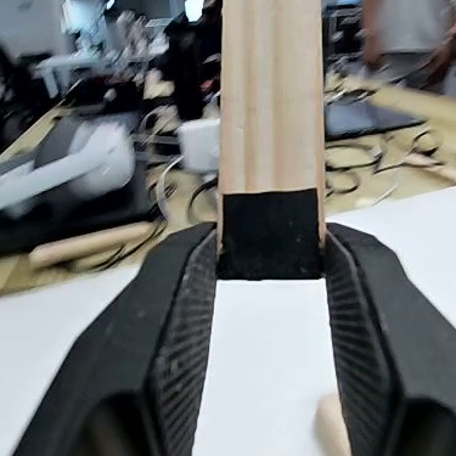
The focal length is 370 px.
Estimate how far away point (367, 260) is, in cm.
7.5
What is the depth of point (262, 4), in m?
0.12
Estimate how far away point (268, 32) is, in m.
0.11
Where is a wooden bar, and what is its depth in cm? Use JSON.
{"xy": [271, 67], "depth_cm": 11.2}
